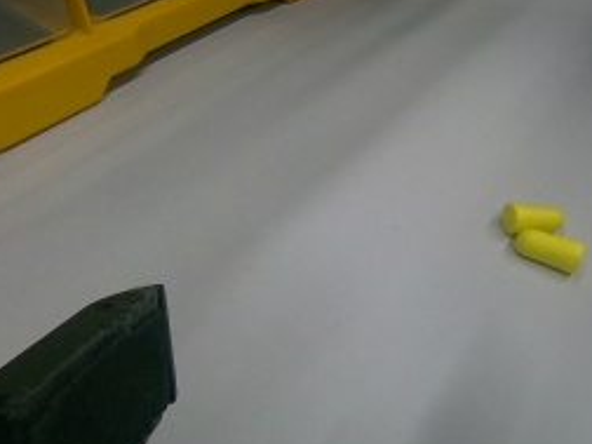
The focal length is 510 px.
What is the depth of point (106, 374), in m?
0.070
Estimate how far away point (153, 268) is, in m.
0.177
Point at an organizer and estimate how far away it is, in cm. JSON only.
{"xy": [1, 57], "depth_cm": 20.0}
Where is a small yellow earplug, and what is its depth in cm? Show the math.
Location: (555, 252)
Endpoints: (517, 236), (580, 260)
Size in pixels = √((580 - 517)² + (260 - 236)²) = 67 px
Real size ≈ 2.5 cm
Depth = focal length × real size / size in pixels = 510 × 2.5 / 67 = 19.0 cm
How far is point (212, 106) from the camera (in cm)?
23.8
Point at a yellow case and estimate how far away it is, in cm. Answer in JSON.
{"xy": [5, 102], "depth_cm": 19.4}
